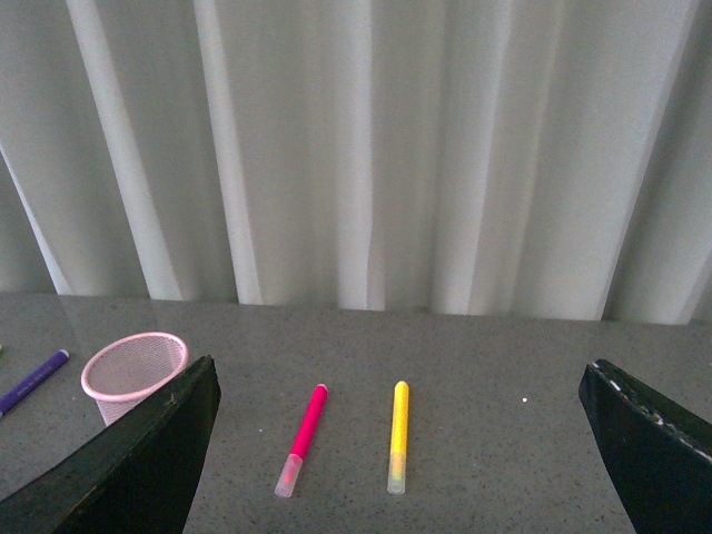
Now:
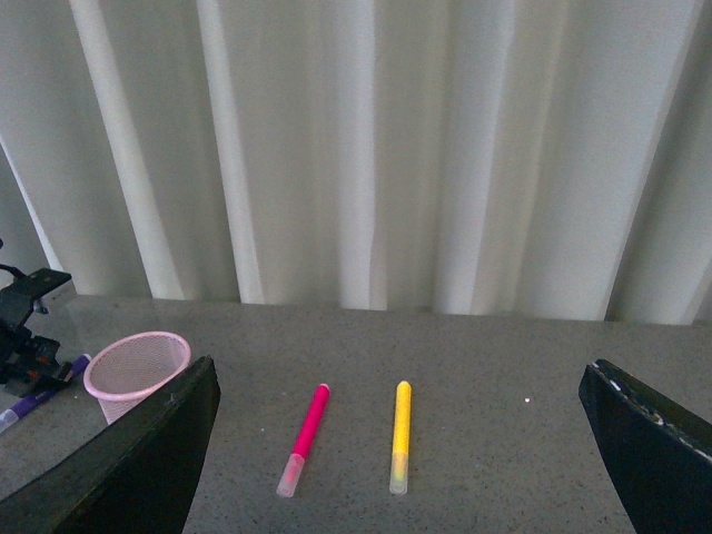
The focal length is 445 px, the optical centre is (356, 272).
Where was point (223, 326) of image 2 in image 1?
[221, 327]
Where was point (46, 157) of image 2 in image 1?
[43, 158]
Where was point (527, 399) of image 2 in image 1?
[525, 399]
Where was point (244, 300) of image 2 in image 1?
[242, 301]
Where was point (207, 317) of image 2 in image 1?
[205, 318]
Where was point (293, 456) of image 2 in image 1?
[291, 457]
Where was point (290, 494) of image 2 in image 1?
[288, 494]
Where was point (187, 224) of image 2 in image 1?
[185, 225]
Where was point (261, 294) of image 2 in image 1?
[260, 294]
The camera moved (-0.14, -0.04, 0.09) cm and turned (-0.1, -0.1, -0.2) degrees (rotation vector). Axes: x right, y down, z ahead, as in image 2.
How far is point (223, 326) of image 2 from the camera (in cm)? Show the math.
Match in image 1: (221, 327)
Lens distortion: small
Without the rotation = (221, 327) rotated by (0.1, 0.1, 0.2) degrees = (222, 326)
Shift in x = 222 − 223 = -1 px, too small to triangulate
Depth by eye ≈ 62.1 cm
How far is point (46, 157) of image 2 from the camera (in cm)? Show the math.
Match in image 1: (43, 158)
Lens distortion: small
Without the rotation = (43, 158) rotated by (0.1, 0.1, 0.2) degrees = (44, 156)
Shift in x = 44 − 46 = -2 px, too small to triangulate
Depth by eye ≈ 60.2 cm
